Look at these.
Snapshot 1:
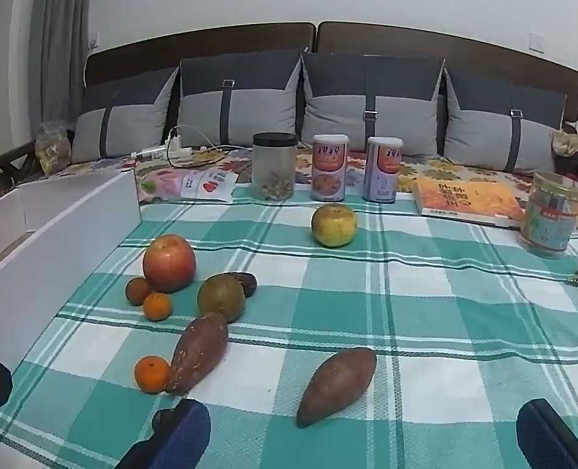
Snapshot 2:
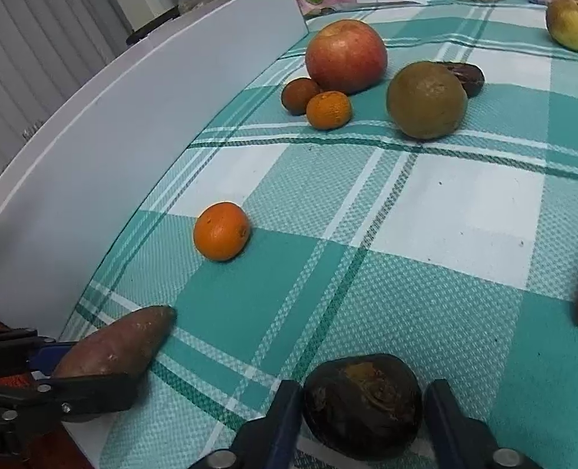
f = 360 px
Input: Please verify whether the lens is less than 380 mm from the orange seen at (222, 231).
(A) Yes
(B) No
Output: (A)
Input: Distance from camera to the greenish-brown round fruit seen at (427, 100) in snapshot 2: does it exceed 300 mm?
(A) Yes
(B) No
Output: (B)
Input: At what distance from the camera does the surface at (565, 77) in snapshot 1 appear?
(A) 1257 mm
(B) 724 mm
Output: (A)
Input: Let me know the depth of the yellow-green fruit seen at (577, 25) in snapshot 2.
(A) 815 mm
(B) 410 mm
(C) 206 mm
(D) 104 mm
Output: (C)
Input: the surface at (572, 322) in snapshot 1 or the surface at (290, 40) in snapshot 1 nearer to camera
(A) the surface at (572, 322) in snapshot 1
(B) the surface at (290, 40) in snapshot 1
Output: (A)
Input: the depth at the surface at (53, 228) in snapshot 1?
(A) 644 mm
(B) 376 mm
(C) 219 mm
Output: (B)
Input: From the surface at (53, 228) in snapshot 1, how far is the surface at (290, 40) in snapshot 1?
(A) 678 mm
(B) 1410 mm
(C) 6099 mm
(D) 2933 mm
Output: (B)
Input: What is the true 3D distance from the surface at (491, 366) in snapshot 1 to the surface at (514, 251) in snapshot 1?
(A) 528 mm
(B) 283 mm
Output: (B)
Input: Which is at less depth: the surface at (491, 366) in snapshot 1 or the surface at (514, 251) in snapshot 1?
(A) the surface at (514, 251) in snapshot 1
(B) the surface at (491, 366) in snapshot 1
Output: (B)
